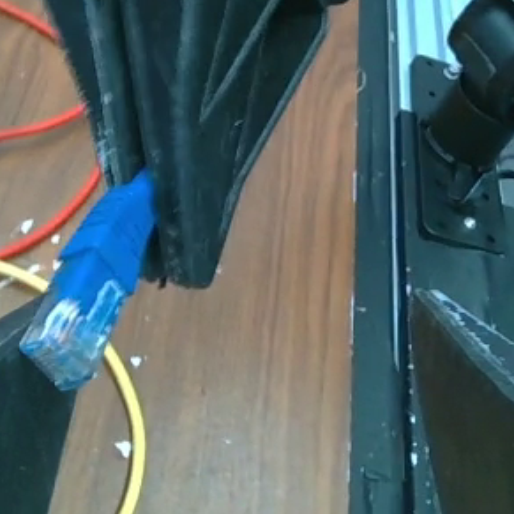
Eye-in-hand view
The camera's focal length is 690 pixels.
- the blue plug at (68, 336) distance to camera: 11.2 centimetres.
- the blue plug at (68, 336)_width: 1.4 centimetres.
